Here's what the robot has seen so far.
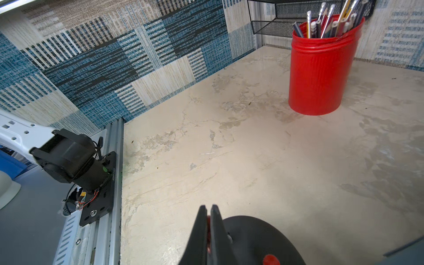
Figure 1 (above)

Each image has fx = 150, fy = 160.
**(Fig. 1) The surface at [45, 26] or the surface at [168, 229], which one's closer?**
The surface at [168, 229].

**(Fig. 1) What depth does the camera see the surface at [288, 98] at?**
37.7 centimeters.

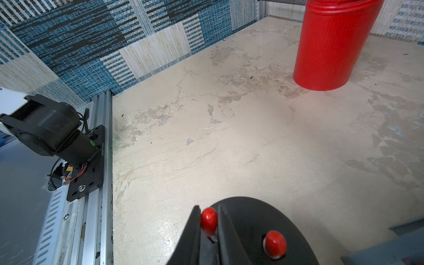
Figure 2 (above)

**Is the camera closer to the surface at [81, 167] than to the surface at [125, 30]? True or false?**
True.

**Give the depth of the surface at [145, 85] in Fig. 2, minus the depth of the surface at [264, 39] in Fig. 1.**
-16.5 centimeters.

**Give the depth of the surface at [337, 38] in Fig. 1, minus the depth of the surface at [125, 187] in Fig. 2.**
-5.9 centimeters.

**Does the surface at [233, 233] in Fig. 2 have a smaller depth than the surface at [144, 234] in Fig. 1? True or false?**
True.

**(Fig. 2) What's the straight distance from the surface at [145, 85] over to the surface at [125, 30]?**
18.2 centimeters.

